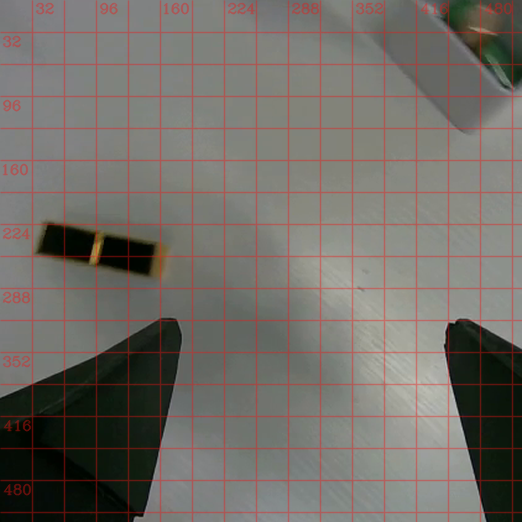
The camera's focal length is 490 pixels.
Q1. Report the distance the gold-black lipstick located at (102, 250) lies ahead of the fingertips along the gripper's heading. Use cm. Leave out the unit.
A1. 12.3

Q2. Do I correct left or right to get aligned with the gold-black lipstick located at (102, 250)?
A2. left

